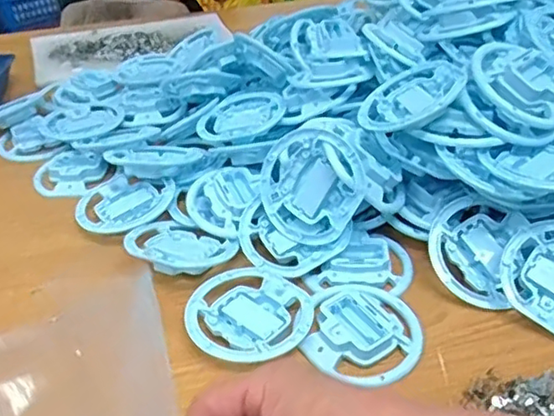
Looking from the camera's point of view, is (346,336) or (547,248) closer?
(346,336)

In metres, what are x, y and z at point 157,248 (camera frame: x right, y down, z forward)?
(-0.113, 0.039, 0.579)

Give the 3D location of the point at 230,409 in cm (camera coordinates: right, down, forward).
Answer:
(-2.5, 10.9, 32.8)

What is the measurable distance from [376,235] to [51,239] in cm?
33.4

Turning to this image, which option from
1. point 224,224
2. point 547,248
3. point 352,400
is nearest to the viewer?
point 352,400

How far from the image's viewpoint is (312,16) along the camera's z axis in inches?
31.24

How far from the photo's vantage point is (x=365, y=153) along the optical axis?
1.833 ft

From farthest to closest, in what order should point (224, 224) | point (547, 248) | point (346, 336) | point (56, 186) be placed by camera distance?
point (56, 186), point (224, 224), point (547, 248), point (346, 336)

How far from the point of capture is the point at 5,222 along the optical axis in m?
0.671

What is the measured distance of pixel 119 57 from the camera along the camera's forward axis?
1043 mm

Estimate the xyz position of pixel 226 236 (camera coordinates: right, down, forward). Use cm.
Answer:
(-5.0, 2.8, 60.7)

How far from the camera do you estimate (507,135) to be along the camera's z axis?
55.5 cm

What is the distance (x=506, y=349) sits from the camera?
501 millimetres

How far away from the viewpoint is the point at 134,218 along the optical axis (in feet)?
2.101

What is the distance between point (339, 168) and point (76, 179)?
0.336 meters

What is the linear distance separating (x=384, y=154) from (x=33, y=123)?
0.480 metres

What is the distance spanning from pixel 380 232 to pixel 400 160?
77 mm

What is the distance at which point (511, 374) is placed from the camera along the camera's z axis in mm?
475

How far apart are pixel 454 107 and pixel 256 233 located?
8.70 inches

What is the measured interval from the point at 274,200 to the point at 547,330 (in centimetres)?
26.8

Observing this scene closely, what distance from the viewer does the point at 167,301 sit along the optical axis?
54.7 centimetres

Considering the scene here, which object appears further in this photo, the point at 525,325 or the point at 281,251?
the point at 281,251

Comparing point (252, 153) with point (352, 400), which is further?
point (252, 153)
